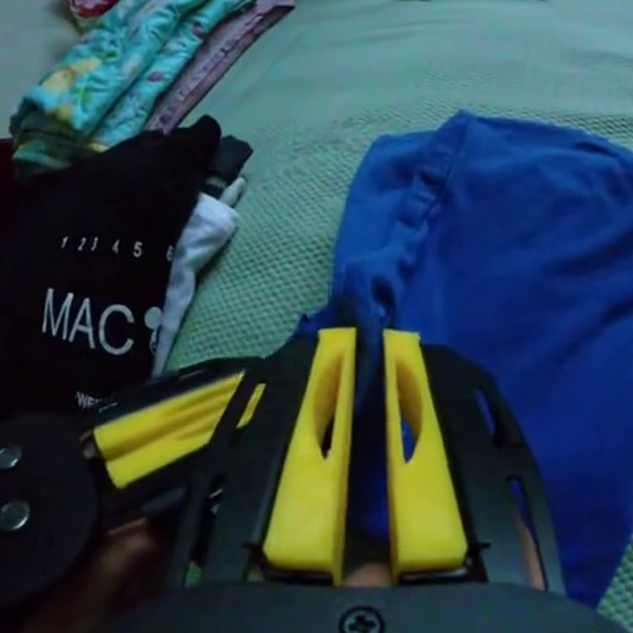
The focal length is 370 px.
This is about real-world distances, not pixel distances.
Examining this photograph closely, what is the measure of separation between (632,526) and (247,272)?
37.0 centimetres

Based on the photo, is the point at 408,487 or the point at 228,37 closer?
the point at 408,487

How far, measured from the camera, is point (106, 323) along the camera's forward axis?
0.317 metres

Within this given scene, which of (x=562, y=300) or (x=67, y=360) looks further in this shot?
(x=67, y=360)

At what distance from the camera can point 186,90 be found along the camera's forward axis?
0.649 metres

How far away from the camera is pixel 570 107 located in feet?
0.925

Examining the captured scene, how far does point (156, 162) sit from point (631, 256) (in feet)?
1.317

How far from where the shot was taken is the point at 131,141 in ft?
1.193

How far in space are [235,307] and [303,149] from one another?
206 mm

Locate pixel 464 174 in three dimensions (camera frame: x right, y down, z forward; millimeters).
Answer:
(115, -116, 267)

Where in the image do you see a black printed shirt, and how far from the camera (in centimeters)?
[95, 286], 32.2 centimeters

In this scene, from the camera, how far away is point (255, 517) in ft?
0.217

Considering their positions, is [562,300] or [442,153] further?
[442,153]

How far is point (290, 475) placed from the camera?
74 millimetres

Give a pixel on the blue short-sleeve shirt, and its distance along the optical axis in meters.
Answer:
(530, 259), 0.228 meters

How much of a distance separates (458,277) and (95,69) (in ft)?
2.448

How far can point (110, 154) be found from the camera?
1.200 feet

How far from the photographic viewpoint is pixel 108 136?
55.4 centimetres

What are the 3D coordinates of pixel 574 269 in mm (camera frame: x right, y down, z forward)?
(176, -36, 212)
